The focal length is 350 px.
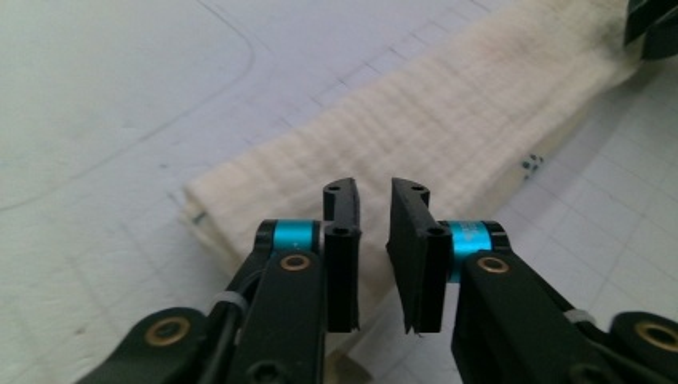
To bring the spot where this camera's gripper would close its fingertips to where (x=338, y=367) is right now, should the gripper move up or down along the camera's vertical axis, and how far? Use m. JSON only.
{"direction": "down", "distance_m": 0.049}

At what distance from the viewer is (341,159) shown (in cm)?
11.5

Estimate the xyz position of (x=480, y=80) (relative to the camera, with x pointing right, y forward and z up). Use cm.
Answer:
(6.2, 15.2, 4.9)

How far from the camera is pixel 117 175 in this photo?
14.1cm

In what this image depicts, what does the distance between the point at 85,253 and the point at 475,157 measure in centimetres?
14.5

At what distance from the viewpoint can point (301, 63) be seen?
183 mm

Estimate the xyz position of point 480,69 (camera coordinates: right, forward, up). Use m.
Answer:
(0.064, 0.157, 0.056)

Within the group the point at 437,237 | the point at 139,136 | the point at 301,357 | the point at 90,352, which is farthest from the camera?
the point at 139,136

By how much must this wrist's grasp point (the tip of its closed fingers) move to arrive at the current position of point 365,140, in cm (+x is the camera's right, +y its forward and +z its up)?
(0.0, 0.8, 2.6)

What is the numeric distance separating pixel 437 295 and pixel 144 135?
0.459 feet

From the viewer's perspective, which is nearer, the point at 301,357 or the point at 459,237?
the point at 301,357

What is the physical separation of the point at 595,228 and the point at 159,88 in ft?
0.679

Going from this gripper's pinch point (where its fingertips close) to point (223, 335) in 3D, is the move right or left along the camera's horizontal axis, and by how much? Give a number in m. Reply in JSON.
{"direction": "left", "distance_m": 0.028}

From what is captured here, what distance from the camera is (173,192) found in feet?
0.456

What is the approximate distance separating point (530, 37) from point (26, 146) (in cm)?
23.4

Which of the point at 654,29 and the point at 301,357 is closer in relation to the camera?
the point at 301,357

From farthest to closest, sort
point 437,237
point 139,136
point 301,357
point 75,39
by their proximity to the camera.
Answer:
point 75,39, point 139,136, point 437,237, point 301,357

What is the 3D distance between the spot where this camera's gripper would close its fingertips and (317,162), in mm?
24

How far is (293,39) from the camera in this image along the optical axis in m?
0.193

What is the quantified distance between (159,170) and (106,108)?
46 mm

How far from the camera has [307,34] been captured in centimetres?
19.6

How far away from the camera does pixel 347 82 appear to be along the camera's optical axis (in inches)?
7.02

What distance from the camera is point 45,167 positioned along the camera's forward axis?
0.461ft

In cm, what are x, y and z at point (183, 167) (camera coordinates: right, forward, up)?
(-6.5, 14.5, 1.0)

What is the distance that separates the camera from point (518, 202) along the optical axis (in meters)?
0.149

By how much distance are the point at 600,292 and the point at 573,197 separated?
42 mm

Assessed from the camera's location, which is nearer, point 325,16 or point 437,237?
point 437,237
